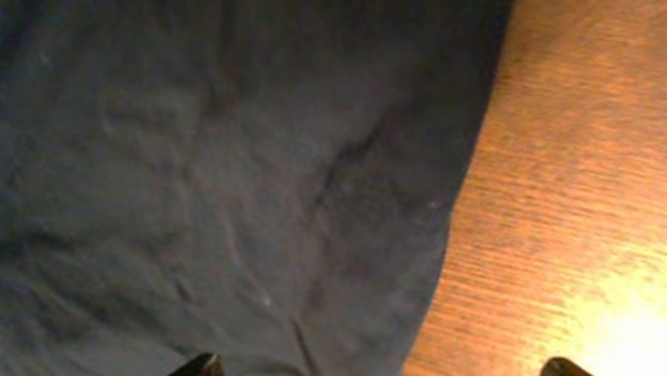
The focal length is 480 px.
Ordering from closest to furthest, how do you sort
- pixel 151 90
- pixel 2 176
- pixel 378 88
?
pixel 378 88 < pixel 151 90 < pixel 2 176

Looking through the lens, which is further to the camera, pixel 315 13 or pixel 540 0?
pixel 315 13

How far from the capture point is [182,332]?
0.21 m

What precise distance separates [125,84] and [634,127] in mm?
169

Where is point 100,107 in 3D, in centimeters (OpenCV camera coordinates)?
(-8.8, -3.0, 19.1)

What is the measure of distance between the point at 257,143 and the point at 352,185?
3.7 cm

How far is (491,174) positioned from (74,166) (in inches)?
6.58

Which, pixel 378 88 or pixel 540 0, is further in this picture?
pixel 378 88

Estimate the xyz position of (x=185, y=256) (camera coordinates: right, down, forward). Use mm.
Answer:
(-59, 28, 196)

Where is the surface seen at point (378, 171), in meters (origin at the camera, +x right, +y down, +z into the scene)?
(0.015, -0.005, 0.153)

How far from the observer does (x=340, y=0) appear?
0.14 m

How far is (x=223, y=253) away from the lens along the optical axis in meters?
0.19

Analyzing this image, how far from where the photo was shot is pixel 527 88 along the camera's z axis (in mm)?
128

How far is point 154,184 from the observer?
191mm

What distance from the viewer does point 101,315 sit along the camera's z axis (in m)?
0.23

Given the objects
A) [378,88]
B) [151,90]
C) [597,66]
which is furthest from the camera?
[151,90]

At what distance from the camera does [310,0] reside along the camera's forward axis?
14.6 centimetres

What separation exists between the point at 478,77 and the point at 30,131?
183 mm

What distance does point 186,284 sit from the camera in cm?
20.1

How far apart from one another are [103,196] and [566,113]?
0.18 metres

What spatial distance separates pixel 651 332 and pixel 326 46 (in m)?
0.13

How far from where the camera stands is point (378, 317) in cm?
16.9

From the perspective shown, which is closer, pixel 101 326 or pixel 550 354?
pixel 550 354
